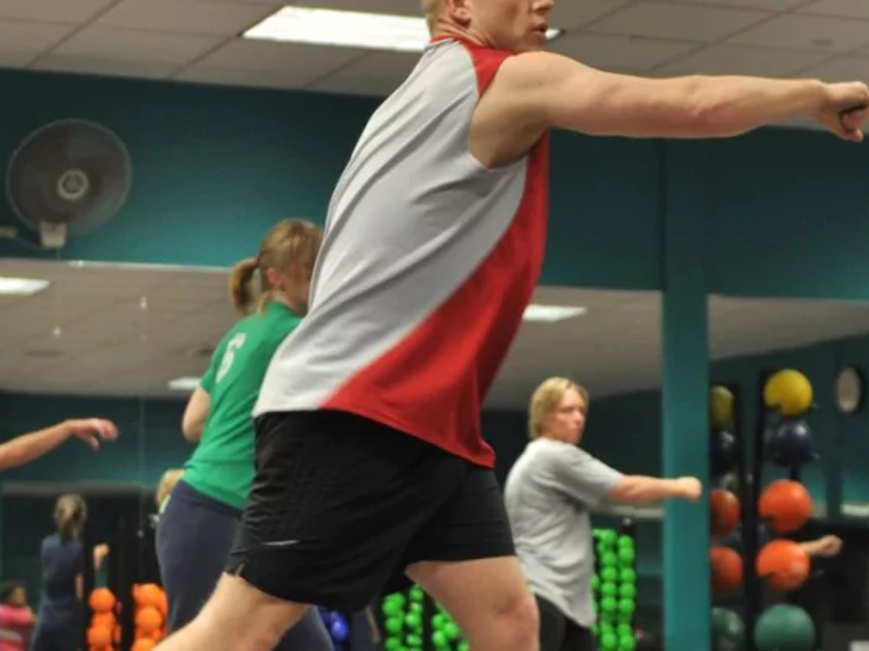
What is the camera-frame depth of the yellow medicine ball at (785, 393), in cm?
1542.5
